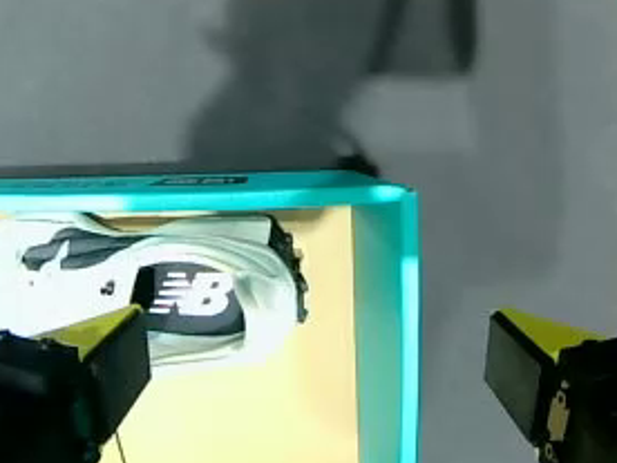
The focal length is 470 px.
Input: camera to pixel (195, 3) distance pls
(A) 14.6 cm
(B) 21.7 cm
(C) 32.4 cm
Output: (C)
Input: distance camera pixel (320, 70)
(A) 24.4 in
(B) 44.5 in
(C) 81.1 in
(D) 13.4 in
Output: (D)
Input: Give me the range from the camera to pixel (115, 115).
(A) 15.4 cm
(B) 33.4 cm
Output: (B)
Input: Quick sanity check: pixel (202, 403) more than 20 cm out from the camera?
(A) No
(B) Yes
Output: (B)
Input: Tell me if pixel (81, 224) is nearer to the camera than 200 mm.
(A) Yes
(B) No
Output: (B)
